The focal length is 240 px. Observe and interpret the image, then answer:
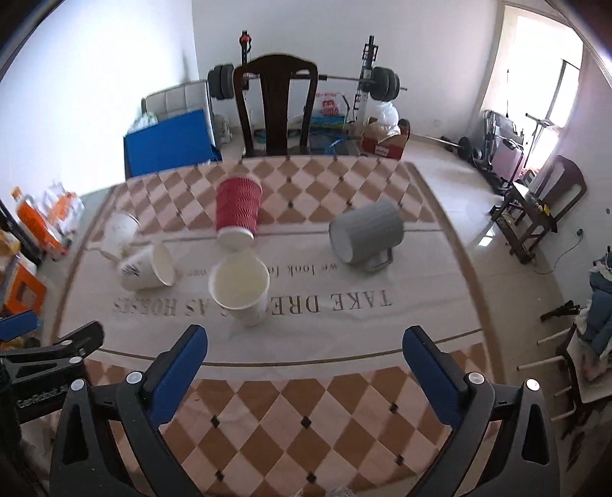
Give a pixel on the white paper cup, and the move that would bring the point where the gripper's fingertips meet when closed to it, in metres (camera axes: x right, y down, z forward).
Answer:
[240, 287], offset (-0.082, -0.002, 0.164)

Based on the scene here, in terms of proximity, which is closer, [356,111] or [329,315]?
[329,315]

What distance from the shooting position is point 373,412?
0.265 m

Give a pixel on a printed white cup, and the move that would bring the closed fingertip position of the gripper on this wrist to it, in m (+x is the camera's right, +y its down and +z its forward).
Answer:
(147,267), offset (-0.244, -0.025, 0.181)

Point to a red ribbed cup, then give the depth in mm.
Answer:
(237, 210), 374 mm

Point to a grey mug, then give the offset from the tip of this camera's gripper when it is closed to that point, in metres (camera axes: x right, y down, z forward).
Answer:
[365, 233], offset (0.092, -0.077, 0.216)

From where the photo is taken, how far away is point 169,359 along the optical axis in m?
0.080

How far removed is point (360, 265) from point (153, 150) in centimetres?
115.0

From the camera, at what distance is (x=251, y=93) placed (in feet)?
5.747

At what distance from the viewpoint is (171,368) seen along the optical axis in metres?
0.076

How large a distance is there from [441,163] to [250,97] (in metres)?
2.032

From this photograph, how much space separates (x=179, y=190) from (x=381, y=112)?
185.8 centimetres

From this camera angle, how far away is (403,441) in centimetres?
23.5

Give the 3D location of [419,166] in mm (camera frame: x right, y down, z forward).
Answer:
(1097, -883, 1923)

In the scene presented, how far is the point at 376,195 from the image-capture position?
0.509 meters

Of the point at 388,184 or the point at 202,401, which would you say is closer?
the point at 202,401

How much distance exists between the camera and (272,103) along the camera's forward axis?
101.0 centimetres

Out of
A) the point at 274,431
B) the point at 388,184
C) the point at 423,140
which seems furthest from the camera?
the point at 423,140

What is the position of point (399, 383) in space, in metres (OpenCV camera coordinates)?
(0.138, 0.179, 0.287)

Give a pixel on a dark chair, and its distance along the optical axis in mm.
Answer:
[276, 103], 1014 mm

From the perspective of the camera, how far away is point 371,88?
152.9cm

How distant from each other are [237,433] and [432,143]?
3.091m
